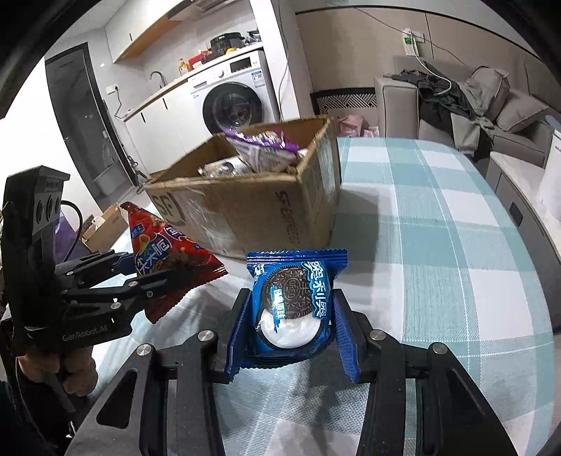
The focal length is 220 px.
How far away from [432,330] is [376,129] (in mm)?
1904

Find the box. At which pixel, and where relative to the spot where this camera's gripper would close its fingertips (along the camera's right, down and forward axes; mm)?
[252,207], offset (-30, -64, 34)

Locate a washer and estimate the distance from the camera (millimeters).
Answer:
(235, 101), 1352 millimeters

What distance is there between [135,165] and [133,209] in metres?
3.131

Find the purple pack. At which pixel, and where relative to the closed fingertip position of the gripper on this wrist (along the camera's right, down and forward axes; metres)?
(261, 145), offset (-0.029, -0.129, 0.059)

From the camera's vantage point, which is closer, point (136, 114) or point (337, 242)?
point (337, 242)

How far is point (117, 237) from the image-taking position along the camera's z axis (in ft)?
3.448

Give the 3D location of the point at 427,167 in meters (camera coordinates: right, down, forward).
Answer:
(0.240, -0.133, 0.304)

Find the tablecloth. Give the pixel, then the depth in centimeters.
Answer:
(438, 245), 19.0 centimeters

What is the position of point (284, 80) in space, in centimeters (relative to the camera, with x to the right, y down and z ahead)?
(-4.2, -109.6, 114.8)

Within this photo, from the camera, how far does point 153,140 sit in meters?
1.987

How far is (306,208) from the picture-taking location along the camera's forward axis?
14.9 centimetres

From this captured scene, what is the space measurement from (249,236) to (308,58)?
2.070 meters

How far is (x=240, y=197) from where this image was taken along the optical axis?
6.25 inches

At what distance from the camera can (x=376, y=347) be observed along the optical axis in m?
0.067

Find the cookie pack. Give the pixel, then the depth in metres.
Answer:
(295, 301), 0.091 metres

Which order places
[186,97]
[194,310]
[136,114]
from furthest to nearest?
[136,114], [186,97], [194,310]

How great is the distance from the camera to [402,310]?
0.509ft

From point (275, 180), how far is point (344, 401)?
159mm

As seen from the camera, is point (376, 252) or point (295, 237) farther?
point (376, 252)

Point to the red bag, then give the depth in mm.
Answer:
(164, 260), 153 mm

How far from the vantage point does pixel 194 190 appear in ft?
0.572

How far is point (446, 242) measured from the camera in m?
0.191
